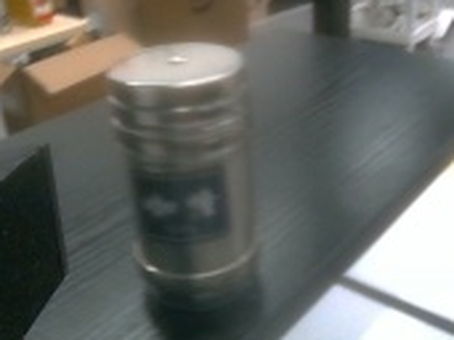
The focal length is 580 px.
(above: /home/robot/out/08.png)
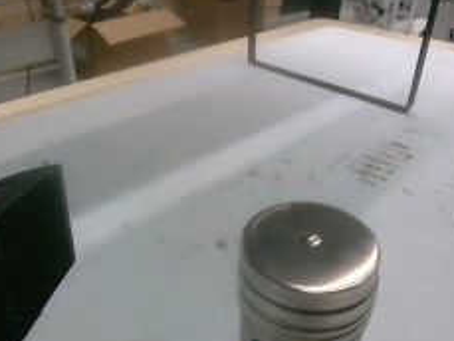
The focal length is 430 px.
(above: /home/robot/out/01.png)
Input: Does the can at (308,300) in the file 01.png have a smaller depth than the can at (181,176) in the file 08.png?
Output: yes
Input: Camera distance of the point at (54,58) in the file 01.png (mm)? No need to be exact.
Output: 1764
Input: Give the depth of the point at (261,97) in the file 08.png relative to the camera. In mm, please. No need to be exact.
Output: 351
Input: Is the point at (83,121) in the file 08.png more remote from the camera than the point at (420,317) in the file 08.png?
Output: no
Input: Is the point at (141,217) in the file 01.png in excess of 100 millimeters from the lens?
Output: yes
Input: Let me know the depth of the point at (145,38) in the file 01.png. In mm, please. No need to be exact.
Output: 2311
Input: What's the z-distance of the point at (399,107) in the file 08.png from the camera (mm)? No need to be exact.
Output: 327
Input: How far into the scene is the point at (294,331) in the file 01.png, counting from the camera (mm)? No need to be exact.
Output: 116
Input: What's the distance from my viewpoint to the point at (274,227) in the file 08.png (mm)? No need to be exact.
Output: 233
